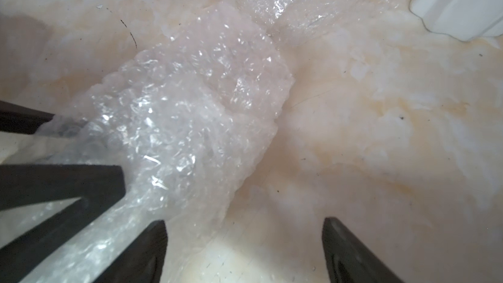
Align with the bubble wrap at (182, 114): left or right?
Left.
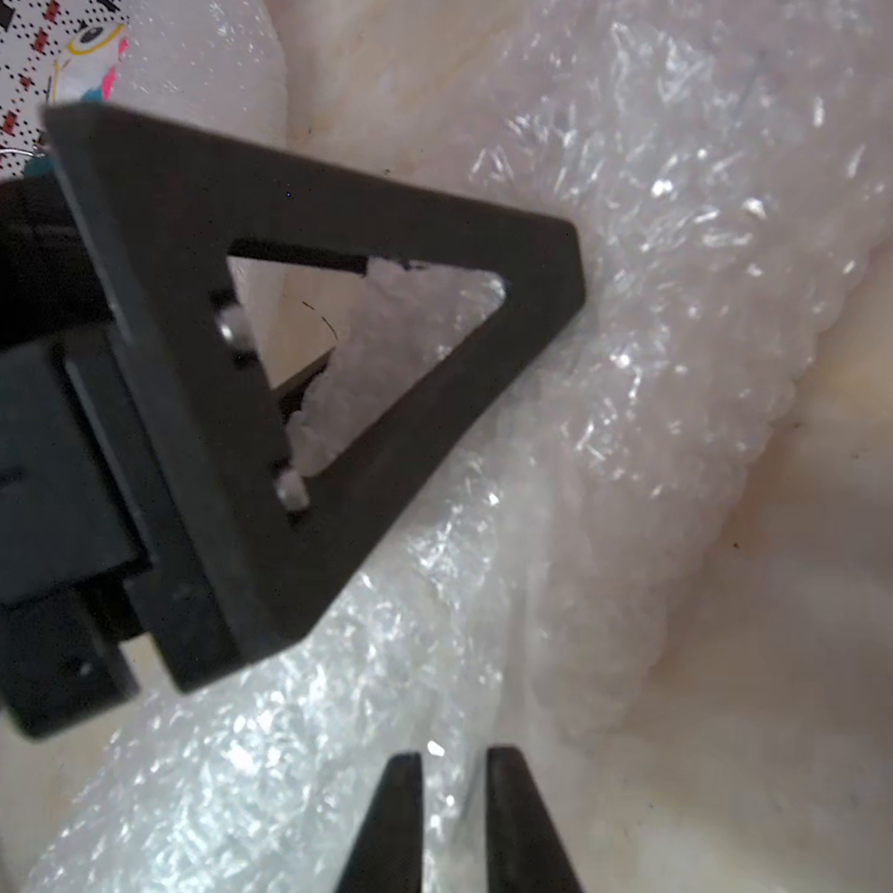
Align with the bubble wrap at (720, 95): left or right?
Right.
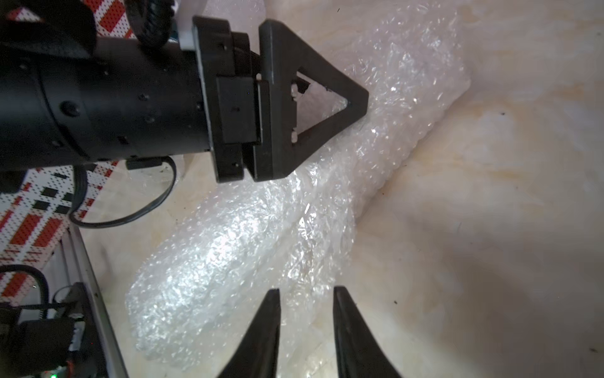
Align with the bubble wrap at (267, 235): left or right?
Left.
